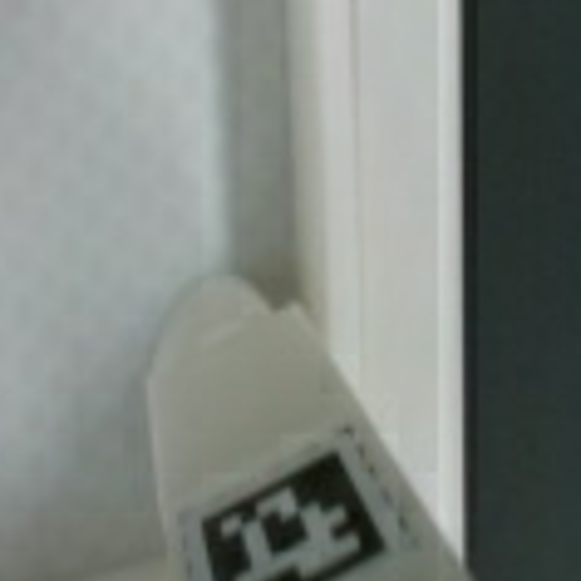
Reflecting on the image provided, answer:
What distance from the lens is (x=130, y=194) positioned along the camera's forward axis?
0.166 m

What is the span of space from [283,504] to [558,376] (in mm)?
115

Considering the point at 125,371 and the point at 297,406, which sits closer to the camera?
the point at 297,406

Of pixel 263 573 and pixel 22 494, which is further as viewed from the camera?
pixel 22 494

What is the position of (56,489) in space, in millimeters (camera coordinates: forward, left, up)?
(169, 52, -25)

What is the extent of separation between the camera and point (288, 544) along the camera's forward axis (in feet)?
0.331

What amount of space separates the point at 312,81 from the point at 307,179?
0.013 meters

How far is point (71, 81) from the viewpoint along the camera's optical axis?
0.525 ft

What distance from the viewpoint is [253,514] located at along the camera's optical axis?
107 millimetres

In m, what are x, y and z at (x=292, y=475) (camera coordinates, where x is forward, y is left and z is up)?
(0.111, 0.000, -0.015)

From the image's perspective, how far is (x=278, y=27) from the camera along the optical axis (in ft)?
0.556

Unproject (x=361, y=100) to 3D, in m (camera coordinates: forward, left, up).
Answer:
(0.150, -0.013, 0.020)

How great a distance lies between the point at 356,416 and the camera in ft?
0.388

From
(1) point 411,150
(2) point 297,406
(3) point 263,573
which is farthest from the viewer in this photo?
(1) point 411,150

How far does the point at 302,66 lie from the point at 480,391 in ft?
0.226

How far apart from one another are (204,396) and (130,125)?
0.156ft

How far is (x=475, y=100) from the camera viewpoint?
0.186 meters

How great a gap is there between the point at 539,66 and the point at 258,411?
98 millimetres

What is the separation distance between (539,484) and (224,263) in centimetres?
8.8

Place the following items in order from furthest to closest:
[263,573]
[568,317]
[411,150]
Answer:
[568,317], [411,150], [263,573]

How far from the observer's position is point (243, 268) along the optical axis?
0.572 feet

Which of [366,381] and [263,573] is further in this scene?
[366,381]

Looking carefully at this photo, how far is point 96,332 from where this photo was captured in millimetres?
168
